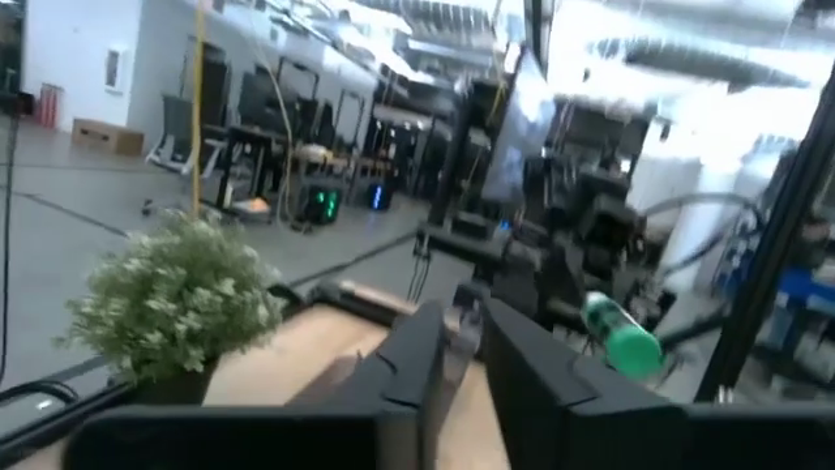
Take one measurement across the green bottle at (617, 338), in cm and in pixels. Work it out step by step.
Physical size ≈ 3.0 cm
Edges: (605, 353), (633, 321)
Size in the image = √((633 - 605)² + (353 - 321)²) = 43 px
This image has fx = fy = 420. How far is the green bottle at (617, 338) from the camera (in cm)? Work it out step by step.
Depth = focal length · physical size / size in the image = 420 · 3.0 / 43 = 29.3 cm
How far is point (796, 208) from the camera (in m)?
0.628
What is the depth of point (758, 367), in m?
3.299
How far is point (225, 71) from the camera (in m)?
4.310
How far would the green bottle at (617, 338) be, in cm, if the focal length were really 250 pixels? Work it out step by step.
Depth = focal length · physical size / size in the image = 250 · 3.0 / 43 = 17.4 cm
